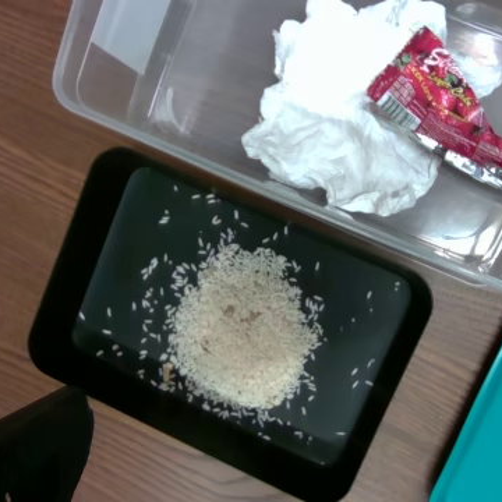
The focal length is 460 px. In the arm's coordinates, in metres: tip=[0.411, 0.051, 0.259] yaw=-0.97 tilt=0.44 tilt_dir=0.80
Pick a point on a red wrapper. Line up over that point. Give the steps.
Red wrapper: pixel (421, 92)
Spot straight below the gripper: (341, 288)
Offset right in the picture ≈ 0.055 m
Offset up in the picture ≈ 0.140 m
Picture right, in the arm's axes = (cos(yaw), sin(yaw)) = (cos(-0.97), sin(-0.97)) = (0.565, -0.825)
Picture up, in the arm's axes = (-sin(yaw), cos(yaw)) = (0.825, 0.565)
Move = offset right × picture right + offset up × picture up = 0.055 × (0.565, -0.825) + 0.140 × (0.825, 0.565) = (0.147, 0.034) m
New position = tip + move = (0.411, 0.051) + (0.147, 0.034) = (0.558, 0.085) m
Distance to move = √(0.147² + 0.034²) = 0.151 m
Lined up already (within 0.02 m)? 0.151 ≥ 0.02, so no
